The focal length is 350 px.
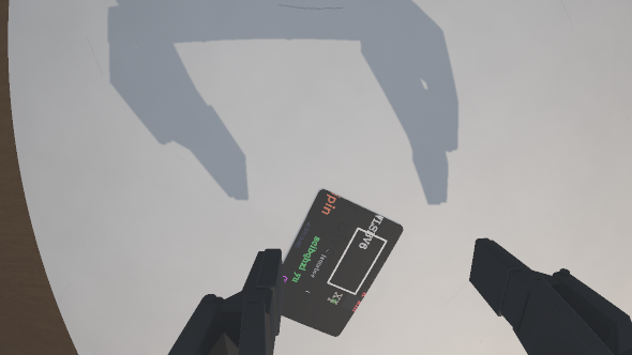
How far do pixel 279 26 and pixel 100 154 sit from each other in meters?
0.137

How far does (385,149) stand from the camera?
191 mm

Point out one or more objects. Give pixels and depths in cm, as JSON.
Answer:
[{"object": "card", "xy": [334, 262], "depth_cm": 20.4}]

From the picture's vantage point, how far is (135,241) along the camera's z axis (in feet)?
0.680

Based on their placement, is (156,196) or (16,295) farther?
(16,295)

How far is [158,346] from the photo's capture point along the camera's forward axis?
0.734 ft

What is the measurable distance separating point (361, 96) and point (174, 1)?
4.83 inches

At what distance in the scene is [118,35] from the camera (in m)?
0.182

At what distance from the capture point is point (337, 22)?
0.586ft

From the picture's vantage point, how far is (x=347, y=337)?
0.215m

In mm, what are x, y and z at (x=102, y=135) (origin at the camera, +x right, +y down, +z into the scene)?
(-135, -26, 194)

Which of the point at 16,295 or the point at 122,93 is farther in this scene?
the point at 16,295

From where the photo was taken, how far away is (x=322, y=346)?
0.217 metres

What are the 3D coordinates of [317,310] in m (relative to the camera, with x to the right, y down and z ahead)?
(0.001, 0.083, 0.211)

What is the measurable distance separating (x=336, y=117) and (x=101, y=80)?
148 mm

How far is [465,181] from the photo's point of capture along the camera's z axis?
193 millimetres

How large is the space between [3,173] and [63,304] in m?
1.527
